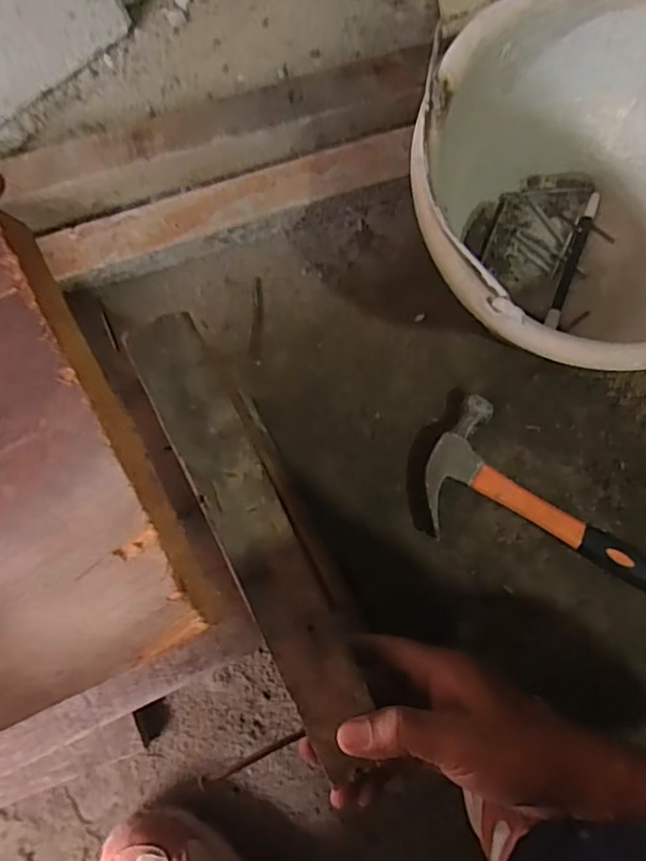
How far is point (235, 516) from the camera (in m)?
0.317
